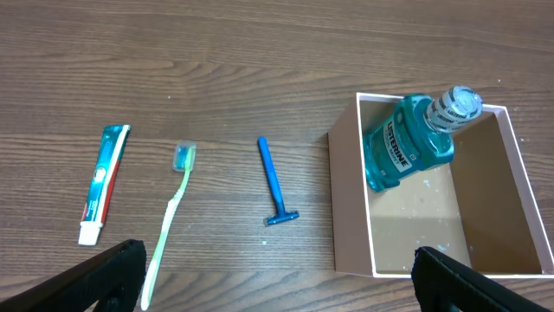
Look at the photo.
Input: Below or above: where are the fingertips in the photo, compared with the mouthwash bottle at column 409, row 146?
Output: In the photo, the fingertips are below the mouthwash bottle at column 409, row 146.
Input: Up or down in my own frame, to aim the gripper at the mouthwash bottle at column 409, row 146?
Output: It's down.
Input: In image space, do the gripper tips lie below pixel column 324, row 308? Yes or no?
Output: No.
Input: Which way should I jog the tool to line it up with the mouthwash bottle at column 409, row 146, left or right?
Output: Hmm, right.
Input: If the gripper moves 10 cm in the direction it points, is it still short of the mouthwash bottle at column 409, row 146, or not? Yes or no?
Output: yes
